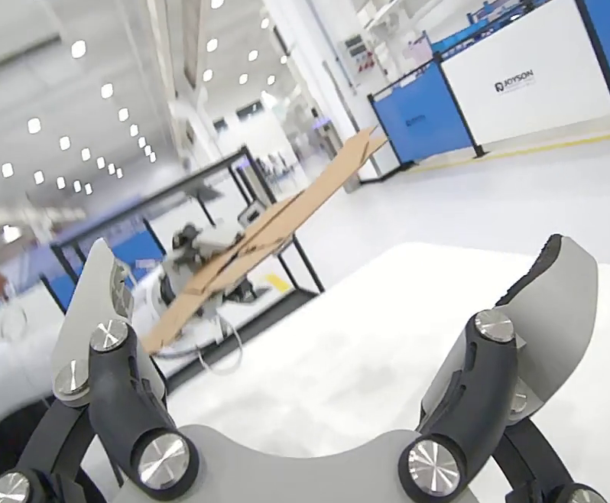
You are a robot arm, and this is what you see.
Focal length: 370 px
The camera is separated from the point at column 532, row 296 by 9 centimeters.
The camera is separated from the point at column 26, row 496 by 7 centimeters.
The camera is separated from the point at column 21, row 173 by 521 centimeters.
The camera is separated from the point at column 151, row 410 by 7 centimeters.
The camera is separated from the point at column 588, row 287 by 9 centimeters.
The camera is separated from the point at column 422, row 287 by 60 centimeters.
